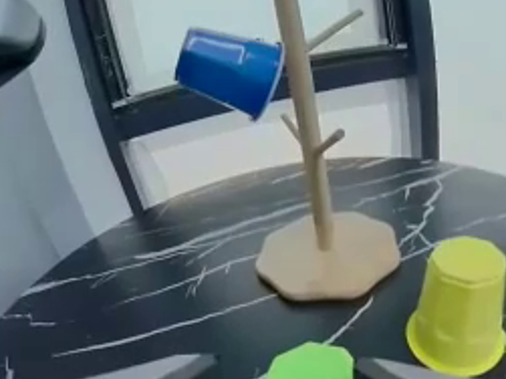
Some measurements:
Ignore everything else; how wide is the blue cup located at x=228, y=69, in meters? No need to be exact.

0.06

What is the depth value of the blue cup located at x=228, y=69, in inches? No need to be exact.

9

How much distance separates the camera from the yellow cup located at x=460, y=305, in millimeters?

163

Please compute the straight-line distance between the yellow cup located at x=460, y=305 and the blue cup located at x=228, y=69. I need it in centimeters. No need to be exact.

23

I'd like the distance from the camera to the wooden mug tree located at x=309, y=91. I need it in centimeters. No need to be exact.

26

